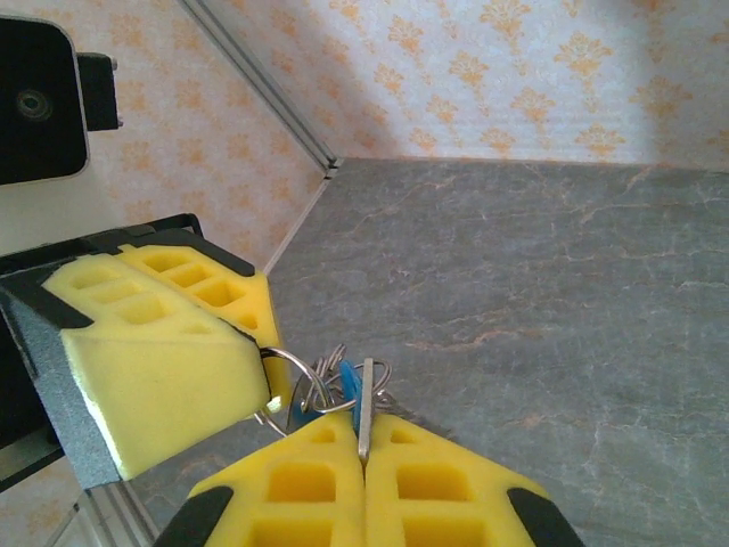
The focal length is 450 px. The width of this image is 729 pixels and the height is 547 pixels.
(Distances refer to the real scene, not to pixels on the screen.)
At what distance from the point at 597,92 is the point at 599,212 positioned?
0.14m

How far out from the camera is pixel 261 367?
9.1 centimetres

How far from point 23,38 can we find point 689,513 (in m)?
0.49

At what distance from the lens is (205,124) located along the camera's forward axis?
794mm

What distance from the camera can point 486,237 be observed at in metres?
0.61

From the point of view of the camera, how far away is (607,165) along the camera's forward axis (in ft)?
1.88

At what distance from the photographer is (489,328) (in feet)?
1.75

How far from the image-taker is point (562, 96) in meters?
0.53

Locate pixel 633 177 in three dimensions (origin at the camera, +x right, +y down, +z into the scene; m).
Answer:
(0.326, -0.114, 0.544)

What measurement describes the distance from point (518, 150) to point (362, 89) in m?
0.27

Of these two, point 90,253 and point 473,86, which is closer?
point 90,253

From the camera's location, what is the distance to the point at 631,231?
0.51m

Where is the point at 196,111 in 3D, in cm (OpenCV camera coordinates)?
(-30.3, -27.9, 77.8)

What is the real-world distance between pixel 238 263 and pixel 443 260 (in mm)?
526

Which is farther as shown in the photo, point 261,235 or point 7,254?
point 261,235

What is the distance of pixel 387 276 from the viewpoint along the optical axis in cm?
67.1

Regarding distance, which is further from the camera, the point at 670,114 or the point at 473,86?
the point at 473,86
